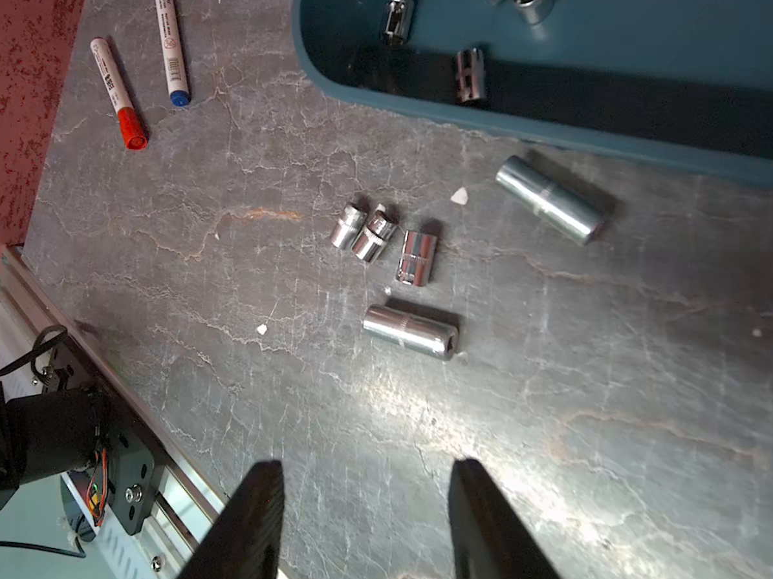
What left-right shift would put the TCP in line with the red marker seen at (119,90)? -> Left 22.9 cm.
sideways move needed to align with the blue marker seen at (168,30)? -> Left 16.5 cm.
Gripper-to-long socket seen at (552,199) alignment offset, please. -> Right 8.2 cm, up 1.9 cm.
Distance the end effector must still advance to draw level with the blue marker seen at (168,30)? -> 34.5 cm.
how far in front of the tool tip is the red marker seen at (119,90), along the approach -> 36.3 cm.
